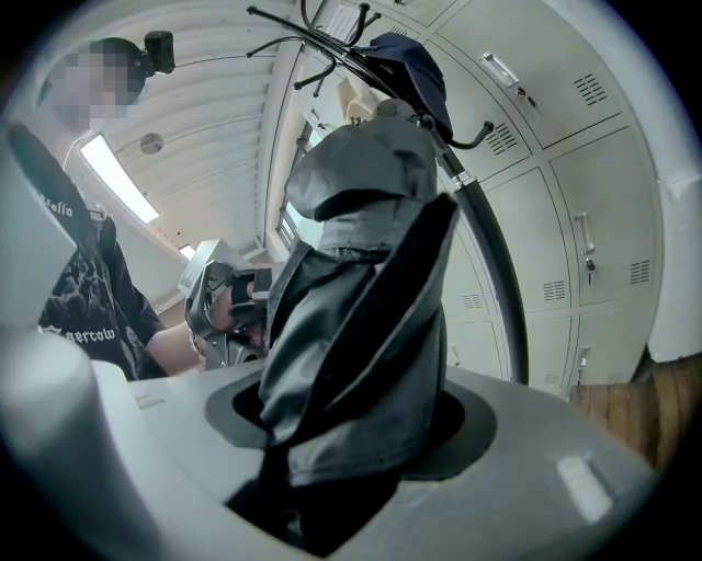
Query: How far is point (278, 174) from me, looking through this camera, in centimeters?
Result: 217.3 cm.
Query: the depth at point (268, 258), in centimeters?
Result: 452.7 cm.
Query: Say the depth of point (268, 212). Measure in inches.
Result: 118.4 in.
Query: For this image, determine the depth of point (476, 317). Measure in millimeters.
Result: 546 mm.
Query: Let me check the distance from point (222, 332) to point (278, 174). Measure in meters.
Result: 2.787 m.
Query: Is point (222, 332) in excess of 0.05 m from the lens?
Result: Yes.
